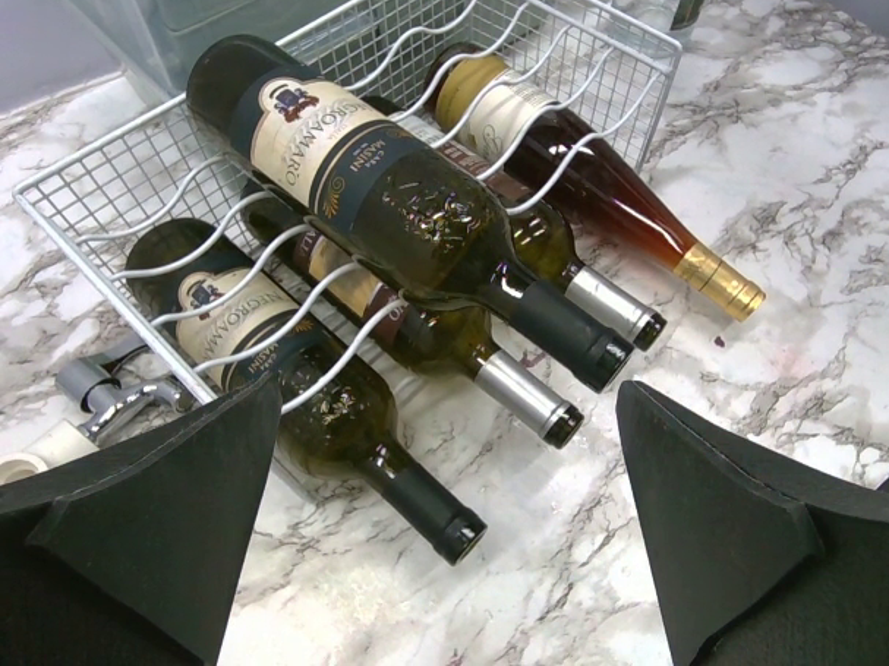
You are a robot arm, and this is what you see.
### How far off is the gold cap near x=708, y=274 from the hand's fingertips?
Around 32.7 centimeters

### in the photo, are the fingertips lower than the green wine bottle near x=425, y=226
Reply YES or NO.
YES

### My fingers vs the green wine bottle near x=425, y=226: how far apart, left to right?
Left: 1.6 centimeters

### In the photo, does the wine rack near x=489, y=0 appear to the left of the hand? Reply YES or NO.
NO

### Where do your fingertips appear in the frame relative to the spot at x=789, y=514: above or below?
Above

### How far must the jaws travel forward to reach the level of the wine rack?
Around 43.1 centimeters

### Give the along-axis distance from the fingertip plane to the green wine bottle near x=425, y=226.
Around 13.3 centimeters

